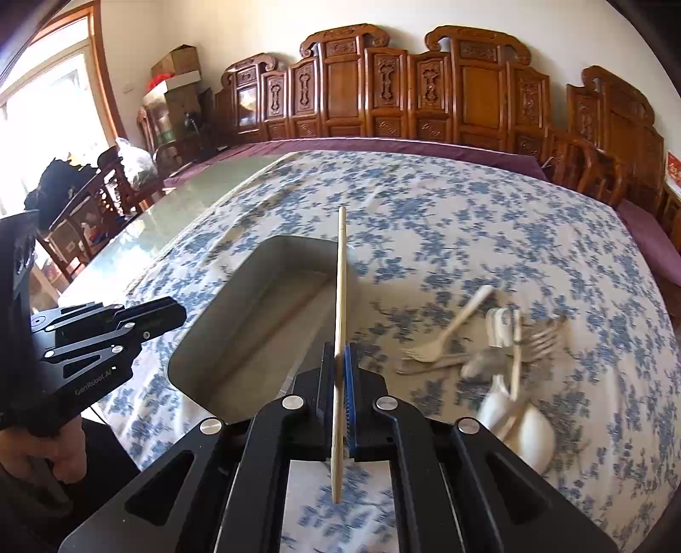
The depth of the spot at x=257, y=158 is 30.5 inches.
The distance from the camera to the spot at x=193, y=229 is 18.9 inches.
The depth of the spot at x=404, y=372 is 8.8 inches.
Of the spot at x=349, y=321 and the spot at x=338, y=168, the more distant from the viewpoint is the spot at x=338, y=168.
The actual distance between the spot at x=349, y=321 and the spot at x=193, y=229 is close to 16.1 inches.
